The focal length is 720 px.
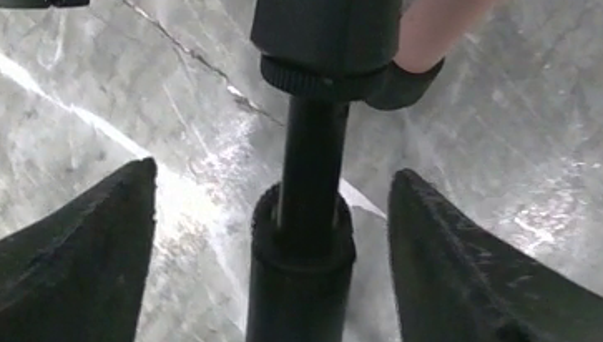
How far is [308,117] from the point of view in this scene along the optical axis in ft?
0.383

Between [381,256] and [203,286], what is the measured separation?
5.6 centimetres

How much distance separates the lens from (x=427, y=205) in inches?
4.66

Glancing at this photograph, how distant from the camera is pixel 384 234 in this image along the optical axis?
215mm

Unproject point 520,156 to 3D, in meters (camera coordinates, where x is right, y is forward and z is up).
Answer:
(0.062, 0.202, 0.004)

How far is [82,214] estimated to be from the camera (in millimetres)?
113

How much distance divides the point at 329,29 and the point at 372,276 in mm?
127

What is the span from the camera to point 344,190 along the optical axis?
8.33 inches

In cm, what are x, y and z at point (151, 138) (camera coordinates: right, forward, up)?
(-4.5, 21.5, 1.0)

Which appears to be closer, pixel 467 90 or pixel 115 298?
pixel 115 298

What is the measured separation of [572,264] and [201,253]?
11.0cm

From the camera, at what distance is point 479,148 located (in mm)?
203

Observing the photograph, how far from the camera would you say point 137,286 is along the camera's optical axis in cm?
13.8

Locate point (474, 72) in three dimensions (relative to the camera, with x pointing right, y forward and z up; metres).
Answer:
(0.048, 0.196, 0.027)

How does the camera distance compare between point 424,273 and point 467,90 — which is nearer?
point 424,273

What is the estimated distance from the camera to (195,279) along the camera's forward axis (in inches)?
8.97

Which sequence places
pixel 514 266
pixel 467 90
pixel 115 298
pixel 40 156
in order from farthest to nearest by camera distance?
pixel 40 156, pixel 467 90, pixel 115 298, pixel 514 266

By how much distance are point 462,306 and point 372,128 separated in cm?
12.1

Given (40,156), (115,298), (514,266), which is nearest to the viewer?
(514,266)

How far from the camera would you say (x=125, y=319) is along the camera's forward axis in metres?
0.130

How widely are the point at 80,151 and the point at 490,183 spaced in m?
0.122

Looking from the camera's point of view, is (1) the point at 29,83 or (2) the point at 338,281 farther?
(1) the point at 29,83

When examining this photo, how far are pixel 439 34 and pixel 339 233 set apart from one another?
0.051 metres
